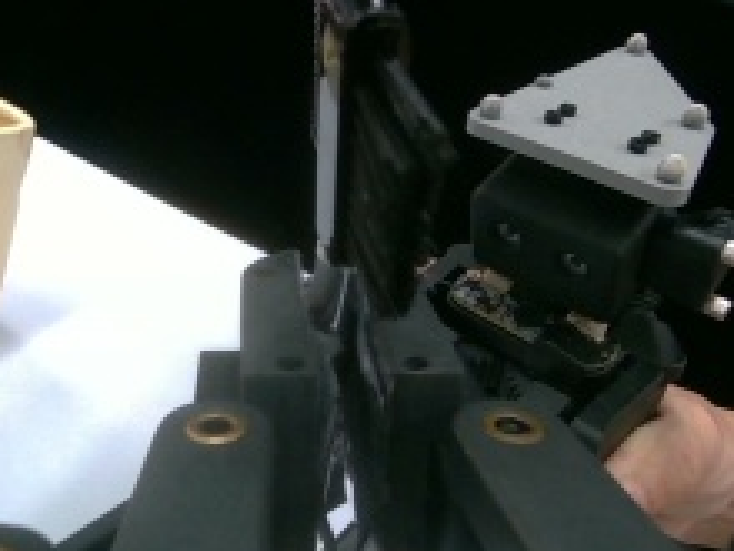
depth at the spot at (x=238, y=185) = 1.100 metres
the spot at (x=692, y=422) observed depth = 0.212 metres
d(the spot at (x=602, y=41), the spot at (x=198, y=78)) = 0.557 metres
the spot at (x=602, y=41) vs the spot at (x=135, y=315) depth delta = 0.564 metres
